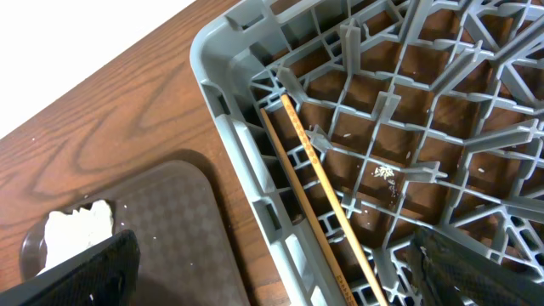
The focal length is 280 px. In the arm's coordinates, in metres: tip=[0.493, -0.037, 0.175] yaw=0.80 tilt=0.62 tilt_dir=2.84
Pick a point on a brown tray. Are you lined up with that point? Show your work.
Brown tray: at (188, 272)
Where the gripper would land if lowered vertically: (325, 210)
Gap right in the image ≈ -0.152 m
Gap up in the image ≈ -0.073 m
Image right, in the arm's axes = (cos(yaw), sin(yaw)) = (cos(0.80), sin(0.80)) = (0.697, 0.717)
Image up, in the arm's axes = (-sin(yaw), cos(yaw)) = (-0.717, 0.697)
Move = gap right * image right + gap up * image up = -0.152 * (0.697, 0.717) + (-0.073) * (-0.717, 0.697) = (-0.054, -0.160) m
Goal = tip + move = (0.493, -0.037) + (-0.054, -0.160) = (0.439, -0.197) m
Distance to move = sqrt((-0.054)^2 + (-0.160)^2) = 0.169 m
Lined up (within 0.02 m)? 0.169 >= 0.02, so no
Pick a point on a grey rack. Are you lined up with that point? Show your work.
Grey rack: at (248, 48)
Where the gripper would land if lowered vertically: (325, 210)
Gap right in the image ≈ -0.059 m
Gap up in the image ≈ 0.142 m
Image right, in the arm's axes = (cos(yaw), sin(yaw)) = (cos(0.80), sin(0.80)) = (0.697, 0.717)
Image up, in the arm's axes = (-sin(yaw), cos(yaw)) = (-0.717, 0.697)
Move = gap right * image right + gap up * image up = -0.059 * (0.697, 0.717) + 0.142 * (-0.717, 0.697) = (-0.143, 0.057) m
Goal = tip + move = (0.493, -0.037) + (-0.143, 0.057) = (0.350, 0.020) m
Distance to move = sqrt((-0.143)^2 + 0.057^2) = 0.154 m
Lined up (within 0.02 m)? 0.154 >= 0.02, so no
